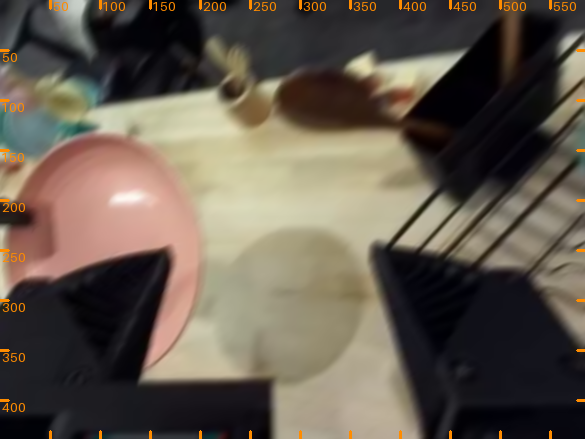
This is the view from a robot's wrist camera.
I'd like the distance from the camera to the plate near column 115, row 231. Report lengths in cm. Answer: Approximately 33.3 centimetres
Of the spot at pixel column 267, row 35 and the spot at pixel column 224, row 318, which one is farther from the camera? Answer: The spot at pixel column 267, row 35
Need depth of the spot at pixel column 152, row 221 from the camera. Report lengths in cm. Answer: Approximately 32.4 centimetres
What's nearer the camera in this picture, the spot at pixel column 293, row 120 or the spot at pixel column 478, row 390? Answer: The spot at pixel column 478, row 390
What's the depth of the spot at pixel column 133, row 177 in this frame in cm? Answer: Approximately 32.4 centimetres
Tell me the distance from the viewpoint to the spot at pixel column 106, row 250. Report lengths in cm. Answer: Approximately 33.3 centimetres
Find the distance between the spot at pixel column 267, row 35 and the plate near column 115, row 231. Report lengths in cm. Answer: Approximately 190.9 centimetres
